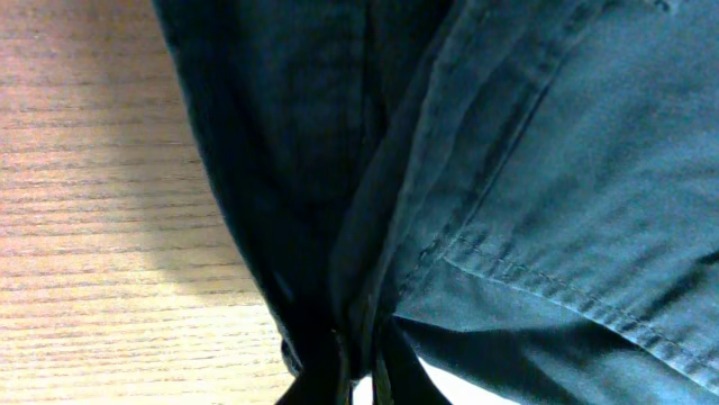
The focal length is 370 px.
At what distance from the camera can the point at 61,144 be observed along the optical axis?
74 mm

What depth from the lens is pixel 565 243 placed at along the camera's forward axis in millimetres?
97

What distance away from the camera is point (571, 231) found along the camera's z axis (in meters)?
0.095

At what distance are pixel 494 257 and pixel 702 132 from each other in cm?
5.7

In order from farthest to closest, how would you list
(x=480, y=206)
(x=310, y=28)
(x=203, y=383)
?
(x=203, y=383)
(x=480, y=206)
(x=310, y=28)

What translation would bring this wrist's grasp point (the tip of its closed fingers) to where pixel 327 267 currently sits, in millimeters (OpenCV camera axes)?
(-7, -18, -7)

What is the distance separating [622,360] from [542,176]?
0.269 feet

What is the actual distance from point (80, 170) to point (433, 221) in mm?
79

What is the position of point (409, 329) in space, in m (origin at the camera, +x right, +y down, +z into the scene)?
(0.013, 0.036, 0.104)

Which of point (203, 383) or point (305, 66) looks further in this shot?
point (203, 383)

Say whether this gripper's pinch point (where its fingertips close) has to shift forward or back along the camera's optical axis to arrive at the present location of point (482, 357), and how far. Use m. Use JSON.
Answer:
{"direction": "forward", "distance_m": 0.019}

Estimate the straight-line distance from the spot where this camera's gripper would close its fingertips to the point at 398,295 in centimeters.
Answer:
1.4

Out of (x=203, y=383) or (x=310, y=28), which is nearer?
(x=310, y=28)

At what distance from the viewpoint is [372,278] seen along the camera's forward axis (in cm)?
8.9

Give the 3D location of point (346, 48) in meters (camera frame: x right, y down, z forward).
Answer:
(-0.003, -0.029, 0.069)

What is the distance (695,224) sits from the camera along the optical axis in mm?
99

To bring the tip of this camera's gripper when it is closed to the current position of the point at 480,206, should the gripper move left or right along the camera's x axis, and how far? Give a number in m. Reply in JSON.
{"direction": "right", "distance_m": 0.029}

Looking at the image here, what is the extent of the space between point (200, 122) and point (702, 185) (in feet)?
0.401

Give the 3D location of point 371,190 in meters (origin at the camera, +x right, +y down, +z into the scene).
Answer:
(0.002, -0.003, 0.082)

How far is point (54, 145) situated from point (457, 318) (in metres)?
0.105

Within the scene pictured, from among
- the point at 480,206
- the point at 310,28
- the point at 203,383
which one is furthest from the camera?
the point at 203,383

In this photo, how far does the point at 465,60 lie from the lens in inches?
2.88

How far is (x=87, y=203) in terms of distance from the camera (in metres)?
0.080

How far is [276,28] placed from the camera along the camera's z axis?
67mm

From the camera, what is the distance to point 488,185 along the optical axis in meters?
0.086

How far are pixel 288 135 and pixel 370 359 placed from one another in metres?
0.054

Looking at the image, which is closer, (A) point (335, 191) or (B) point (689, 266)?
(A) point (335, 191)
